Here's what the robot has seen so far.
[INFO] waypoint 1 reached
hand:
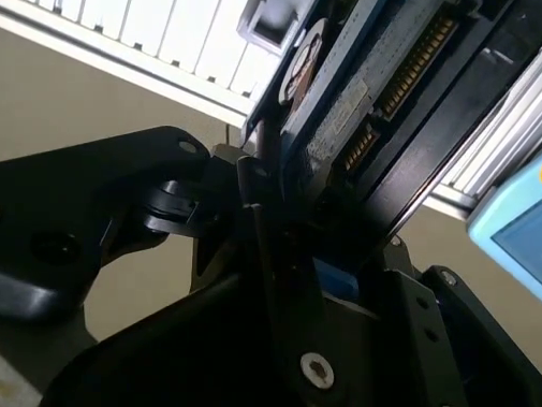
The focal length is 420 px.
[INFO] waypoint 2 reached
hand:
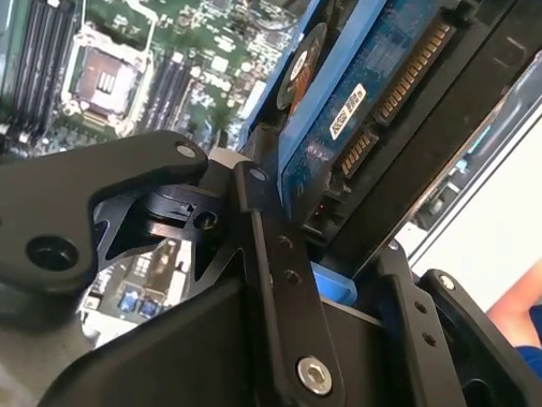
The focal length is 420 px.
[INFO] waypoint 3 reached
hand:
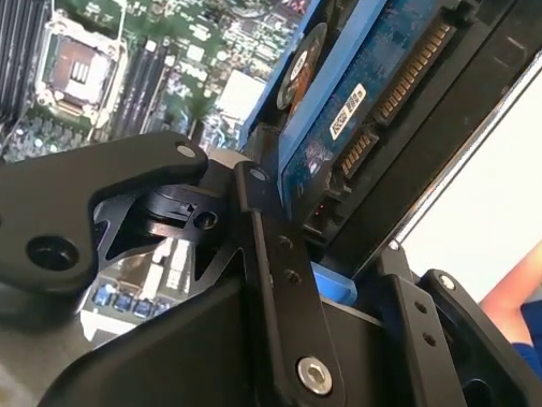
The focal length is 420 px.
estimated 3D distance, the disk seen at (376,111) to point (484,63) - 24 millimeters
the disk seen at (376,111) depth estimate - 96 millimeters
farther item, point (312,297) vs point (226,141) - Point (226,141)
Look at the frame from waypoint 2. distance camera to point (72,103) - 443 millimeters
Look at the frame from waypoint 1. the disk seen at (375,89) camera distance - 99 millimeters
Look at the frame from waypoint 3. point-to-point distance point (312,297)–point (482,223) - 551 millimeters
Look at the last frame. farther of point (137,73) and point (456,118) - Point (137,73)
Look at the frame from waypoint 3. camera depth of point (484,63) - 82 millimeters
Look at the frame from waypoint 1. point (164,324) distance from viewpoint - 68 millimeters
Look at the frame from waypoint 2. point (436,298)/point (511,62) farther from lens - Point (436,298)
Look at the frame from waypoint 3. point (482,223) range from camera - 556 millimeters
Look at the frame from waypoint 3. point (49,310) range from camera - 63 millimeters
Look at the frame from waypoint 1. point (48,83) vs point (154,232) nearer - Point (154,232)
